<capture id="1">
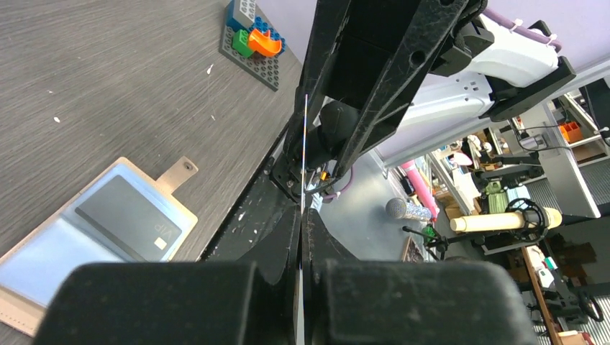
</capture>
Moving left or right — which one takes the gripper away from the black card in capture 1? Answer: right
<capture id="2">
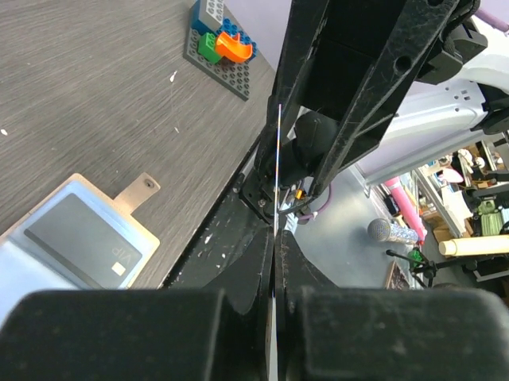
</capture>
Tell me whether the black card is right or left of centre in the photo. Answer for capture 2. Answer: left
